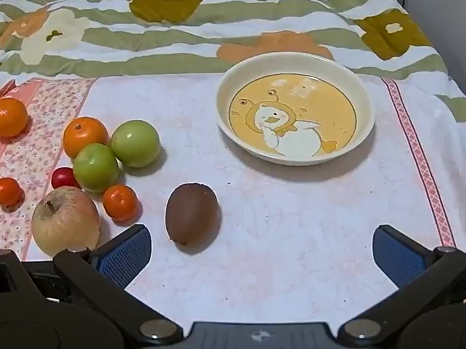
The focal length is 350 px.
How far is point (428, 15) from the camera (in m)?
1.225
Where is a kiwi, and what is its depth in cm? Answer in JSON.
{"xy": [193, 211], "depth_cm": 32.2}
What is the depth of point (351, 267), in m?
0.317
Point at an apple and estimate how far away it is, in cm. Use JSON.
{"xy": [136, 144], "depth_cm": 36.5}
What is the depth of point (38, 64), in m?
0.854
